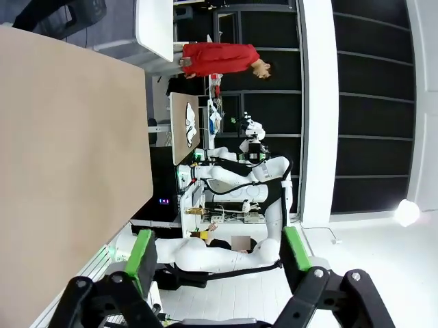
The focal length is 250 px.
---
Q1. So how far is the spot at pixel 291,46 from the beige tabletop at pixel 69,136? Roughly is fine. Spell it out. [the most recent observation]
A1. Four hundred thirty-one centimetres

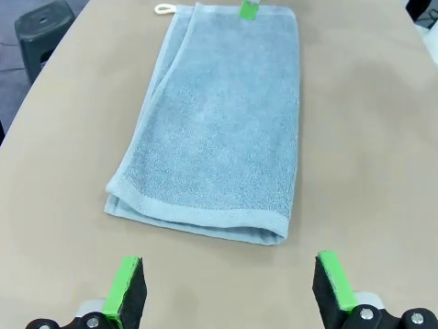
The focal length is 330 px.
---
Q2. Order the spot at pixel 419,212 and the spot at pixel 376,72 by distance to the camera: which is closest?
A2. The spot at pixel 419,212

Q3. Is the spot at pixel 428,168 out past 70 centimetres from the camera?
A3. No

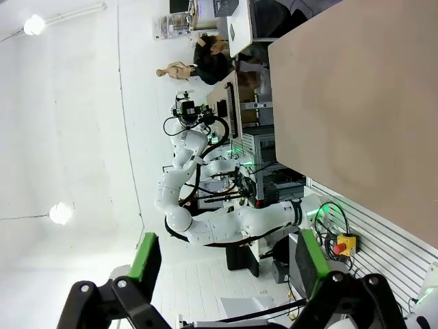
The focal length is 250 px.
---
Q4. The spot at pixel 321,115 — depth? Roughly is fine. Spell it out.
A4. Eighty centimetres

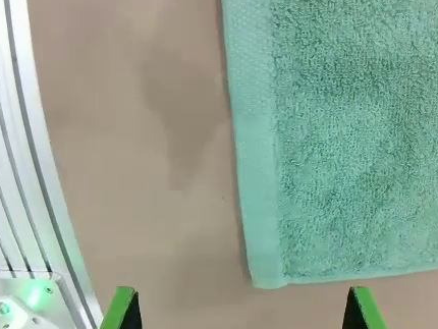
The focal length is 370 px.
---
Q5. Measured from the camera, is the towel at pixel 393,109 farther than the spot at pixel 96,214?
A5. No

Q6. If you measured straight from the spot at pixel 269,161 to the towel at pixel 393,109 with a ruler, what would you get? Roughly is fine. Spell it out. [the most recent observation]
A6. Six centimetres

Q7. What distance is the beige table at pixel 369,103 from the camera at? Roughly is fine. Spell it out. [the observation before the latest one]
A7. Fifty-five centimetres

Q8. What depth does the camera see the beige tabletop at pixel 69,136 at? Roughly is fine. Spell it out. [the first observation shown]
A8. Fifty-five centimetres

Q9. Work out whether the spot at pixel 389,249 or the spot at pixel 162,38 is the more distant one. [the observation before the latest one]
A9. The spot at pixel 162,38

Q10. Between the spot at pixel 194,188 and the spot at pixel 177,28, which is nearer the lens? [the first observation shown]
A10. The spot at pixel 194,188

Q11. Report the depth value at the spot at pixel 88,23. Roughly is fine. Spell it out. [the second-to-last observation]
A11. Three hundred eighty-one centimetres

